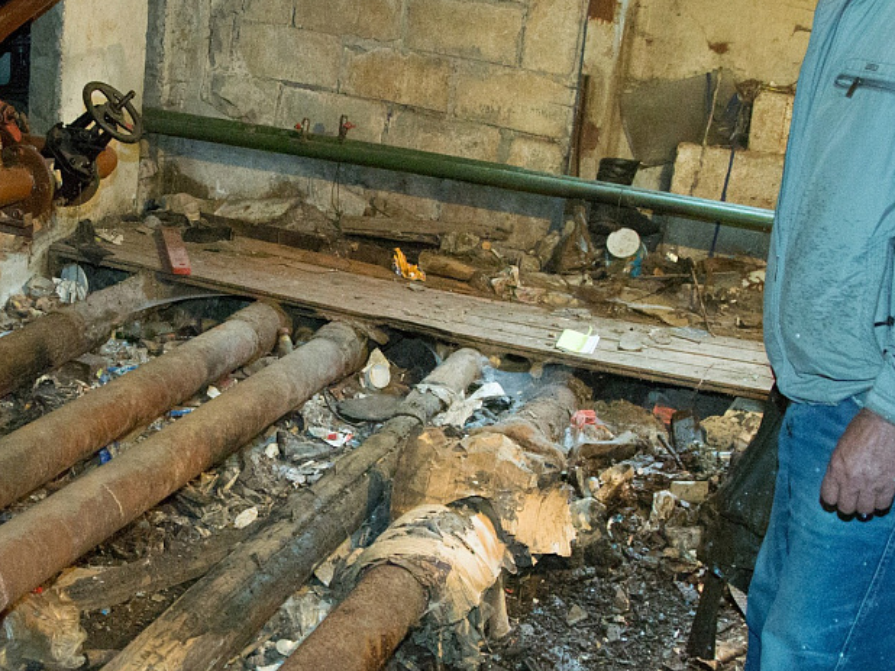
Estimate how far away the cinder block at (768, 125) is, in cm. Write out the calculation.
Endpoints: (774, 91), (767, 153)
Physical size ≈ 33.3 cm
Apparent size = √((774 - 767)² + (153 - 91)²) = 62 px
Focal length ≈ 1050 px
Depth = focal length × physical size / apparent size = 1050 × 33.3 / 62 = 564.0 cm
